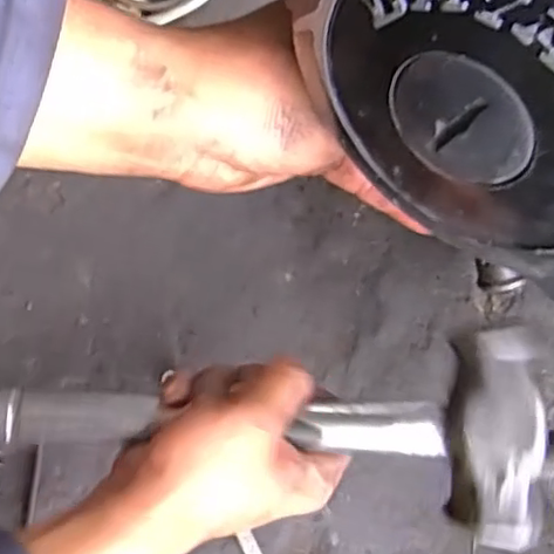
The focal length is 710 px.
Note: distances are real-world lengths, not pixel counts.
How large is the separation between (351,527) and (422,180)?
287 millimetres

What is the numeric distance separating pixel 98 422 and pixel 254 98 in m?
0.183

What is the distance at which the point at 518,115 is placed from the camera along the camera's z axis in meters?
0.168

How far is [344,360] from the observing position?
47.1 centimetres

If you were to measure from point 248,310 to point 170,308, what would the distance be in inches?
2.09

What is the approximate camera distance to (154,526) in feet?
0.956

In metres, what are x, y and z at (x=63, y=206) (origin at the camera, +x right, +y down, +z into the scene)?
(-0.149, -0.047, 0.480)

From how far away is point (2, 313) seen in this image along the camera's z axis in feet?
1.479

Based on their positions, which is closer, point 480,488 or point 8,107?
point 8,107

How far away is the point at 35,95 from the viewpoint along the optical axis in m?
0.231

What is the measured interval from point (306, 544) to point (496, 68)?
33.7 centimetres

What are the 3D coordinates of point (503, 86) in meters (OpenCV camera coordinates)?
(0.047, -0.040, 0.165)

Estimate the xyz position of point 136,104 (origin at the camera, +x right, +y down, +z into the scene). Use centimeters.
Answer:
(-4.8, -5.7, 24.0)

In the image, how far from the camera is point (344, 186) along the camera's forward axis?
12.46 inches

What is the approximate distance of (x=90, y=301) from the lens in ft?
1.525

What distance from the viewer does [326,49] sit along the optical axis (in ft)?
0.654

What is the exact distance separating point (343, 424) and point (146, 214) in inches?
8.93

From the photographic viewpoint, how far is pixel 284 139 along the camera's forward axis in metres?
0.251

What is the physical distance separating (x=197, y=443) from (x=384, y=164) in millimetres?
151
